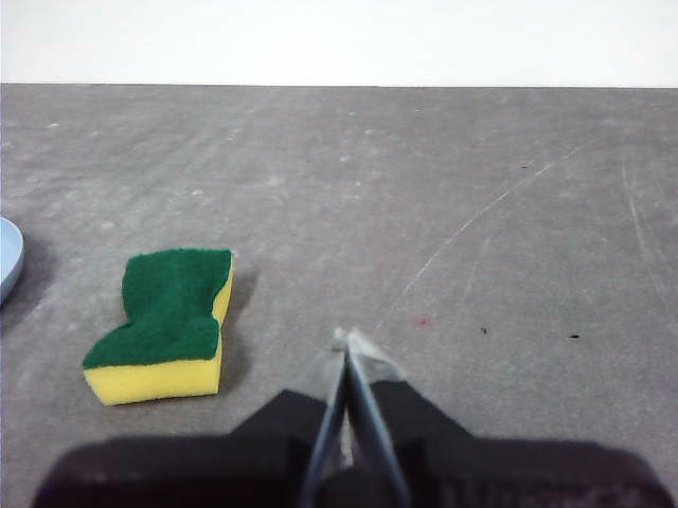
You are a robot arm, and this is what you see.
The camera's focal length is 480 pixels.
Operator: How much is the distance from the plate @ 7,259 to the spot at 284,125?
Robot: 14.1in
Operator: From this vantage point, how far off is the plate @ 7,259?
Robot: 13.7in
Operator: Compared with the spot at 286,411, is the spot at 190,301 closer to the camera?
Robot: no
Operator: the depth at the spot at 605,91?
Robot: 26.9in
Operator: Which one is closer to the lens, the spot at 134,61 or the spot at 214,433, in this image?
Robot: the spot at 214,433
